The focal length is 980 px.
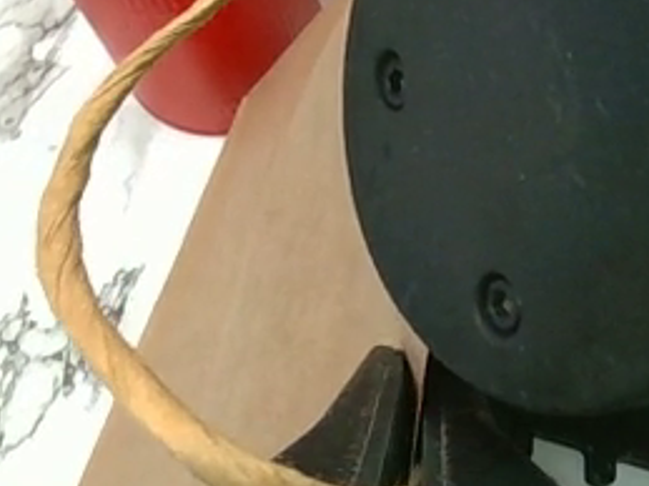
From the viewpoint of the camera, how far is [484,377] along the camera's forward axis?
0.10 m

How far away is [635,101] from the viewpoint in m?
0.08

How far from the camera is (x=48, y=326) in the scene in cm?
48.1

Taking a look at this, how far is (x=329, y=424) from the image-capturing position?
0.11 m

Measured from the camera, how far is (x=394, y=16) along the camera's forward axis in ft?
0.34

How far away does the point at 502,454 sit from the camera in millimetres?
100

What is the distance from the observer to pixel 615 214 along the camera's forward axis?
0.08m

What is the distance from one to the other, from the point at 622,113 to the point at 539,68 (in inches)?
0.42

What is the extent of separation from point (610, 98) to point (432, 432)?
4.6cm

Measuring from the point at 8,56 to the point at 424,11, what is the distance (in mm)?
478

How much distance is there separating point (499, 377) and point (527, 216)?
0.02 m

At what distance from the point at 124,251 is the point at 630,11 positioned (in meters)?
0.43

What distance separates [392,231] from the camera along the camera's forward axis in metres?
0.11

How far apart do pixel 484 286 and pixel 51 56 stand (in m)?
0.48

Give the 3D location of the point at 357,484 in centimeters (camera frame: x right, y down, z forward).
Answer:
(0.3, 2.4, 9.6)

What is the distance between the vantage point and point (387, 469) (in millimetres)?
107

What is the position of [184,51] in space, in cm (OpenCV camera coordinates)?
(-5.9, -8.3, 43.8)

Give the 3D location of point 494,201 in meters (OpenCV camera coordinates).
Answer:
(0.017, -0.004, 0.095)
